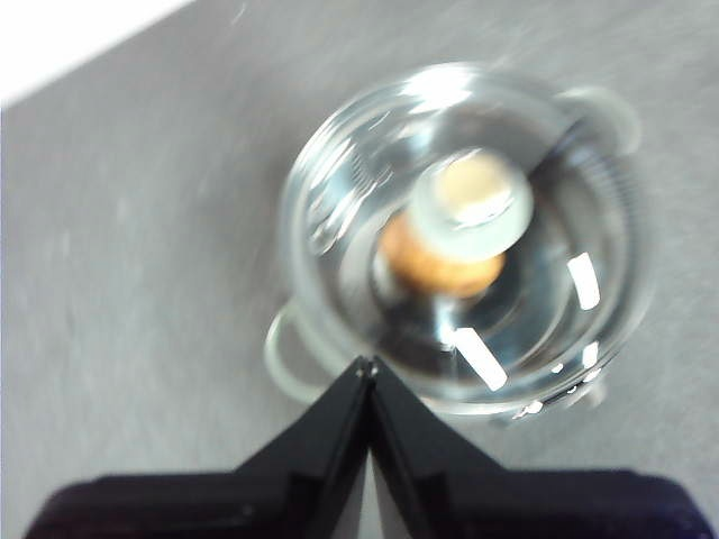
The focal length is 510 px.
(1) How far would I have to move to get from the lid at (x=338, y=191) to the tan potato at (x=433, y=264) in a straight line?
Solution: That's roughly 9.1 cm.
(2) How far would I have to move to get from the surface at (x=358, y=365) to the knob at (x=472, y=202) in a straight line?
Solution: That's roughly 17.8 cm.
(3) How far would I have to move to get from the surface at (x=542, y=46) to the surface at (x=33, y=378) in a straight line?
Solution: That's roughly 59.4 cm.
